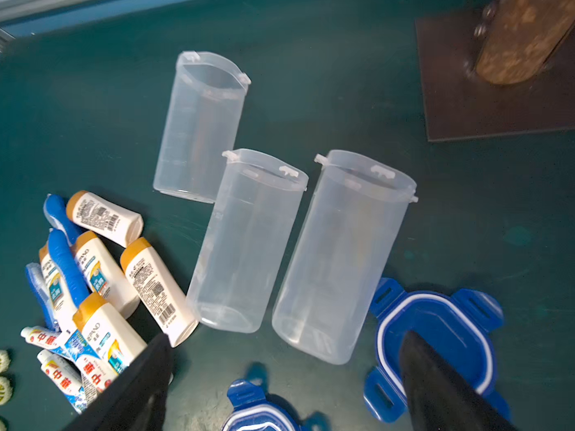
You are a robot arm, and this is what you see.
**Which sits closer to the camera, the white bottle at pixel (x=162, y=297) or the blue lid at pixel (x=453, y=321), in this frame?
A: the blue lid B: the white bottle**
A

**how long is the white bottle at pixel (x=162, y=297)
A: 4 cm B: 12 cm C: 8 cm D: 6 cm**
B

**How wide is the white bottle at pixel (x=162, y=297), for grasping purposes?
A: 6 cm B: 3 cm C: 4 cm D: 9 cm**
C

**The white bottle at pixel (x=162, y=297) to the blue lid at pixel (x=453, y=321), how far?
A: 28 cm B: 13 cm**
A

